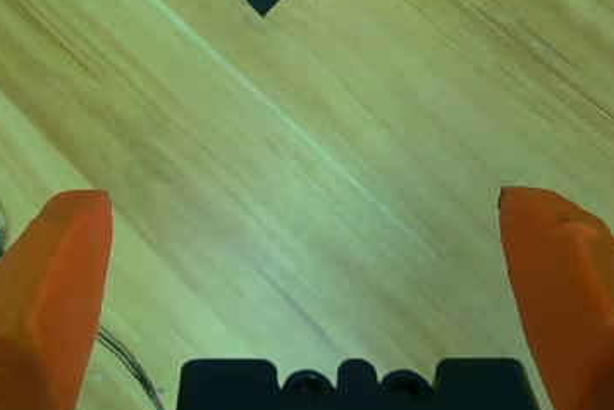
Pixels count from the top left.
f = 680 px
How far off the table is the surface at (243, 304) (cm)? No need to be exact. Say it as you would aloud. zero centimetres
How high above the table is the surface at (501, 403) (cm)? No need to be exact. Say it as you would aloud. twenty-three centimetres
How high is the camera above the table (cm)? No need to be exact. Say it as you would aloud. thirty-one centimetres
